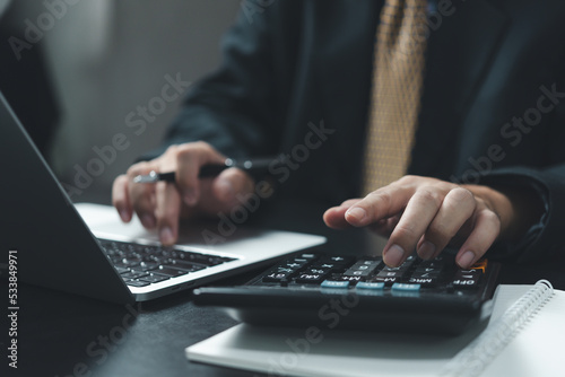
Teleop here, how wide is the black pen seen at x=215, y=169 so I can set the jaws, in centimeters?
Around 1.0cm across.
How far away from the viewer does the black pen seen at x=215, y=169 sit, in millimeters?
Around 751mm.
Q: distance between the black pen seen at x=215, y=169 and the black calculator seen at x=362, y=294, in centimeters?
I get 34.3cm.
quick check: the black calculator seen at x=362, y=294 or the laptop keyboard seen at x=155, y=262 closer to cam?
The black calculator is nearer.
